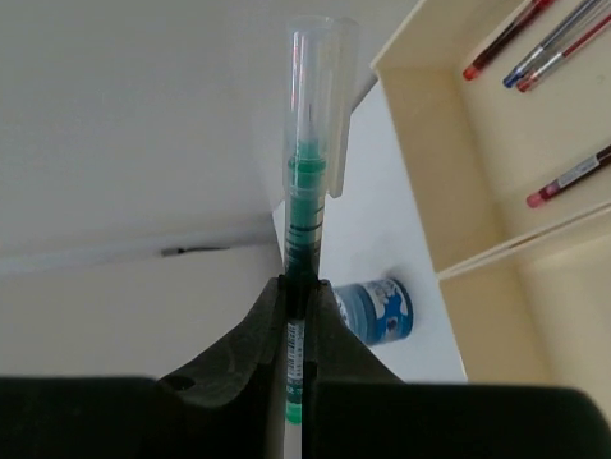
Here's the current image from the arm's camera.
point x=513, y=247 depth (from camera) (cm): 27.0
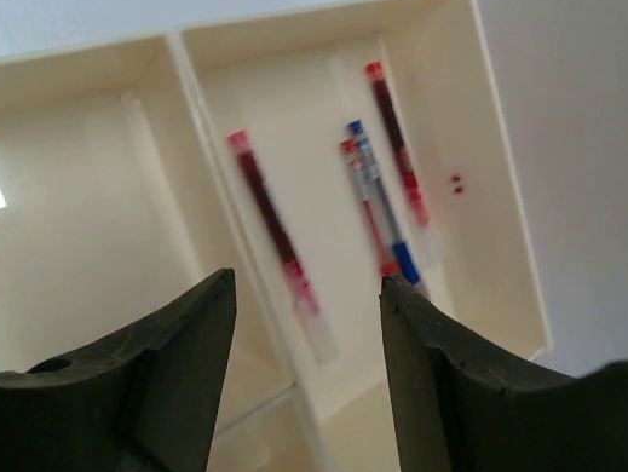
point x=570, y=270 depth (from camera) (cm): 32.3
